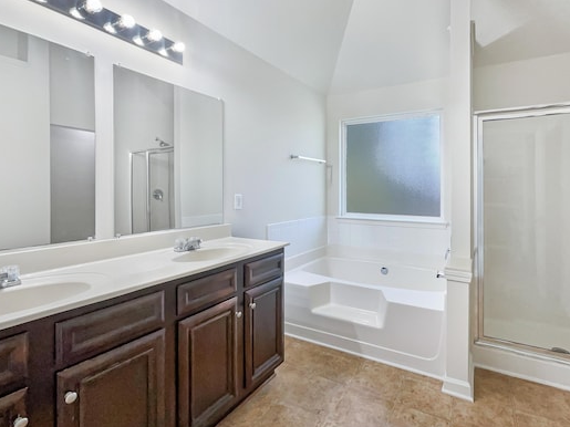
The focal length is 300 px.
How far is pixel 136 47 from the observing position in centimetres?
178

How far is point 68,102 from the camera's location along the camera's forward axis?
152cm

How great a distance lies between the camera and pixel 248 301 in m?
1.70

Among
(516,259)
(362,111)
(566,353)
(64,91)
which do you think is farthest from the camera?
(362,111)

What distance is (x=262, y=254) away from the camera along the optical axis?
1.79 meters

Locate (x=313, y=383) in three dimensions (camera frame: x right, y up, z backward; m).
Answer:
(0.20, -1.11, -1.97)

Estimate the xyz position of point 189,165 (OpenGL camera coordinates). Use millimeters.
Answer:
(-638, 329, -2100)

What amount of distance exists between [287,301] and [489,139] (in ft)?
6.84

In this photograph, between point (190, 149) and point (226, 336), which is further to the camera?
point (190, 149)

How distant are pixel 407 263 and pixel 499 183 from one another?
122 centimetres

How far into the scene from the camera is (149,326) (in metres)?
1.24

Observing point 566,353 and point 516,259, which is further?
point 516,259

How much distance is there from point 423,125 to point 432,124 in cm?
9

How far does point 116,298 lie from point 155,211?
845 mm

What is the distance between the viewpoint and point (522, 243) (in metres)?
2.24

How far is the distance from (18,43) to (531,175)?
3.20 metres

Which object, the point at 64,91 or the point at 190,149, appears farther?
the point at 190,149

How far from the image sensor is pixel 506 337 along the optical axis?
6.89 feet

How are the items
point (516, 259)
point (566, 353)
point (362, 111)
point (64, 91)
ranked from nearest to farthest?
point (64, 91)
point (566, 353)
point (516, 259)
point (362, 111)

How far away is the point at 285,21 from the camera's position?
8.00 ft

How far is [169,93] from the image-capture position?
1.96 metres

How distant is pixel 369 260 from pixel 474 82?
205 cm

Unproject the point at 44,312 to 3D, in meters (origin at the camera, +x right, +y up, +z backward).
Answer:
(-0.70, -0.29, -0.94)
